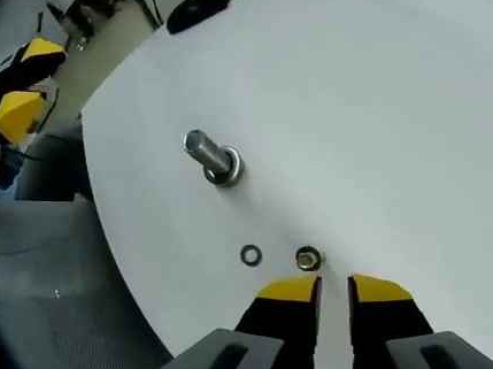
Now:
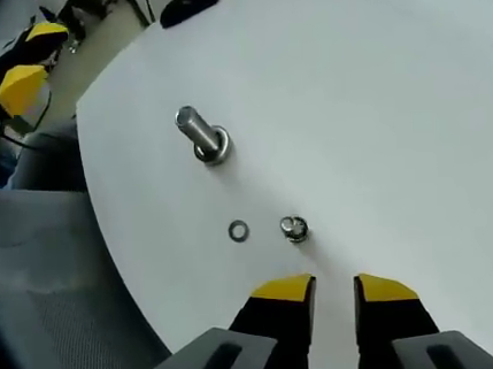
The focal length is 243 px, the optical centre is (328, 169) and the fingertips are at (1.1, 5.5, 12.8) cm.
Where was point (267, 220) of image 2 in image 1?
[280, 245]
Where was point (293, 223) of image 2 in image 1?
[309, 259]
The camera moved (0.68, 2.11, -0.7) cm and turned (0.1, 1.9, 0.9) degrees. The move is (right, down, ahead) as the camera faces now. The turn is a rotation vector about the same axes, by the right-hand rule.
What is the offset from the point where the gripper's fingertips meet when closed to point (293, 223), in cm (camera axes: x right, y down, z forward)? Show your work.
Match in image 1: (309, 259)
Lens distortion: too large to triangulate
Estimated depth ~ 13.9 cm
Right of the camera = (x - centre x) * depth / focal length = (293 - 328) * 13.9 / 243 = -2.0 cm
Down from the camera = (y - centre y) * depth / focal length = (223 - 169) * 13.9 / 243 = 3.1 cm
From the fingertips = (right, down, depth) - fingertips = (-2.0, 3.1, 13.9) - (1.1, 5.5, 12.8) = (-3.1, -2.4, 1.1) cm
Between the fingers? no
